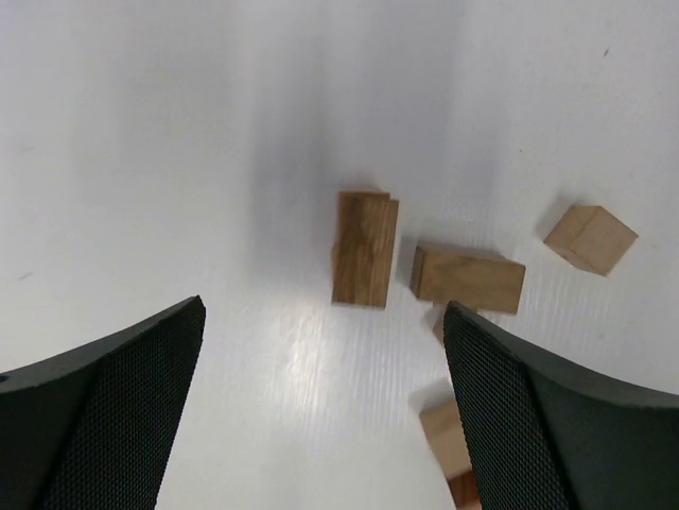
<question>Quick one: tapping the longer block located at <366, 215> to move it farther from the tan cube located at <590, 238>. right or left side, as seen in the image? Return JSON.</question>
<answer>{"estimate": "right"}</answer>
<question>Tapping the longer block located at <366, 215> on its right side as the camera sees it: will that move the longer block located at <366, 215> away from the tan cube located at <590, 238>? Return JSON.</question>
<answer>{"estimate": "yes"}</answer>
